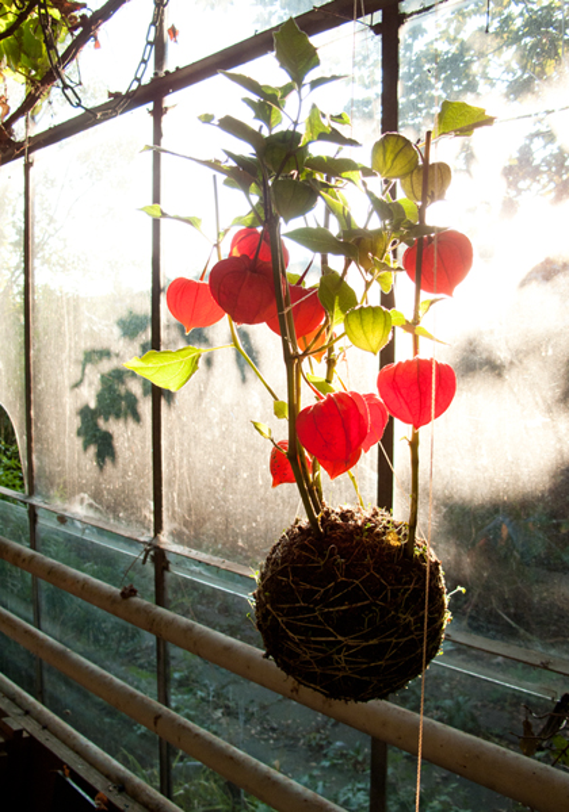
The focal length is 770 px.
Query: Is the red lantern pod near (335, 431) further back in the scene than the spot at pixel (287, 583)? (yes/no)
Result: No.
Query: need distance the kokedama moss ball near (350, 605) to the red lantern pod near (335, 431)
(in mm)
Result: They're about 137 millimeters apart.
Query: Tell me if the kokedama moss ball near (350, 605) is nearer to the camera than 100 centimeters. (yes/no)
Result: Yes.
